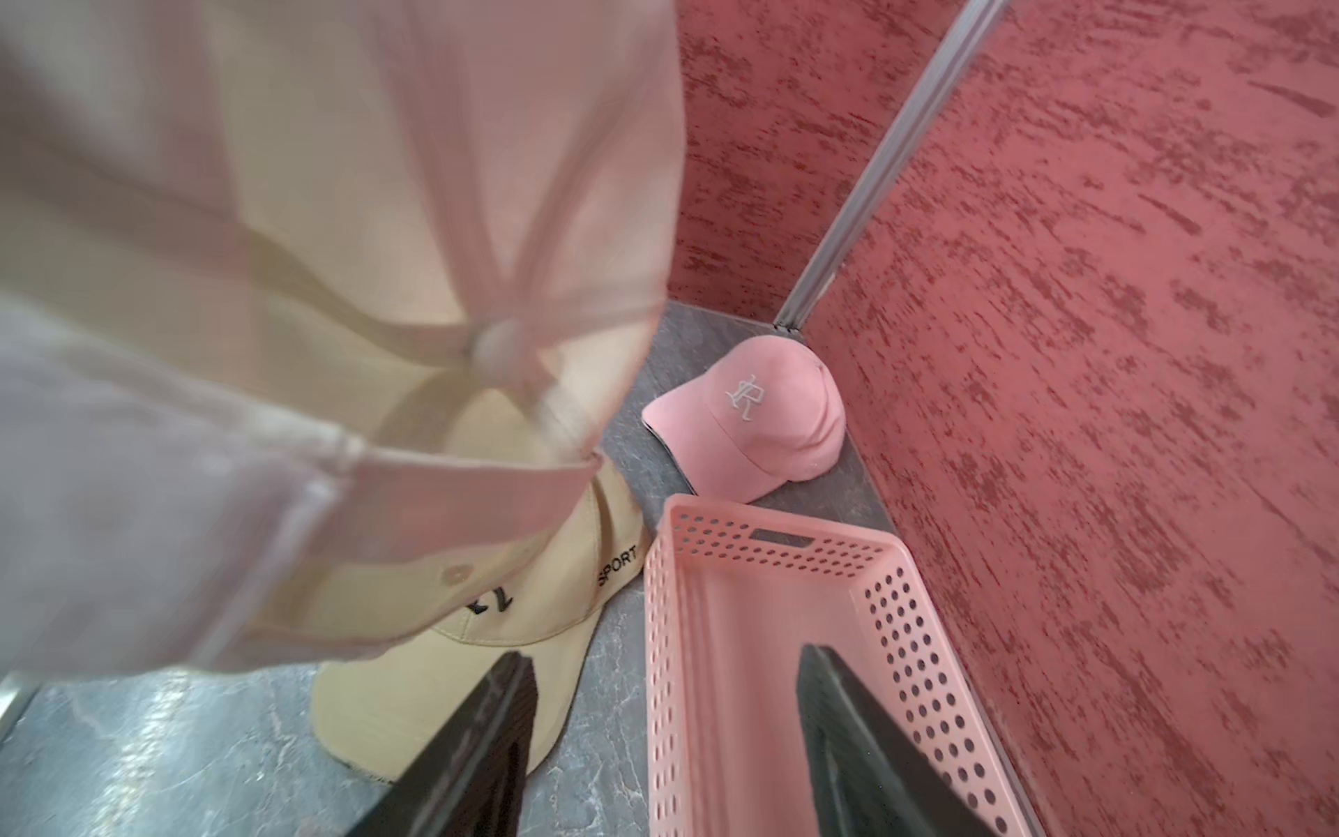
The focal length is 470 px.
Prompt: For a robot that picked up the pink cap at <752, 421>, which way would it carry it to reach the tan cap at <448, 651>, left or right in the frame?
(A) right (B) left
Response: B

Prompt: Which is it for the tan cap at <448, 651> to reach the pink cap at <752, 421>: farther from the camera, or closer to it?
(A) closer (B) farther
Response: B

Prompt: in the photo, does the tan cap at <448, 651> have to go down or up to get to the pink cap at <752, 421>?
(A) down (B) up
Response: B

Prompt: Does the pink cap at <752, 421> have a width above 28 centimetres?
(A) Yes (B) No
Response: B

